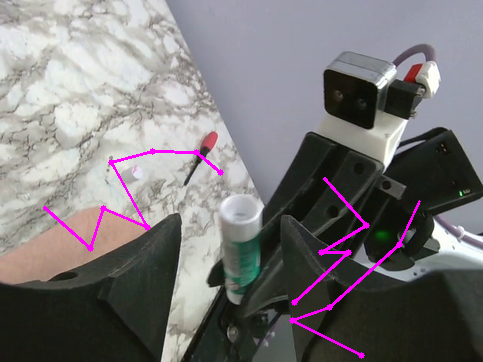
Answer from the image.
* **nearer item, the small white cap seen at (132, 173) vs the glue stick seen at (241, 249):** the glue stick
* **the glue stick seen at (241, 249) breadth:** 20 millimetres
